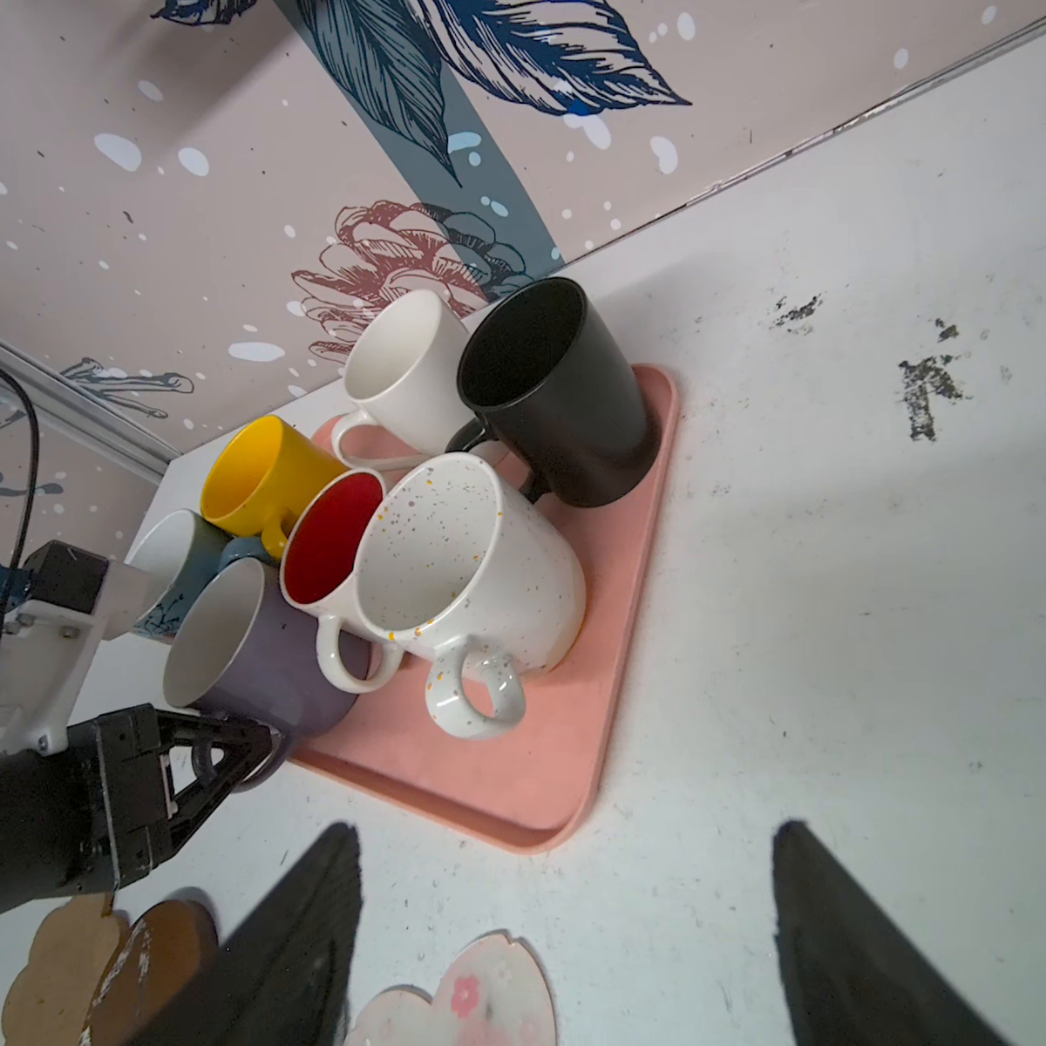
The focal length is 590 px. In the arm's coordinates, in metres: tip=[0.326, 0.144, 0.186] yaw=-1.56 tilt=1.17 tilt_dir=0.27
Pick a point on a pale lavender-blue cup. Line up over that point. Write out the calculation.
Pale lavender-blue cup: at (240, 659)
Spot straight below the gripper: (806, 915)
Gap right in the picture ≈ -0.250 m
Gap up in the picture ≈ 0.116 m
Picture right, in the arm's axes = (cos(yaw), sin(yaw)) = (cos(-1.56), sin(-1.56)) = (0.011, -1.000)
Picture up, in the arm's axes = (-sin(yaw), cos(yaw)) = (1.000, 0.011)
Move = gap right × picture right + gap up × picture up = -0.250 × (0.011, -1.000) + 0.116 × (1.000, 0.011) = (0.113, 0.251) m
Target = tip + move = (0.326, 0.144) + (0.113, 0.251) = (0.439, 0.395) m
Distance to move = √(0.113² + 0.251²) = 0.275 m
Lined up before the move (within 0.02 m)? 0.275 ≥ 0.02, so no
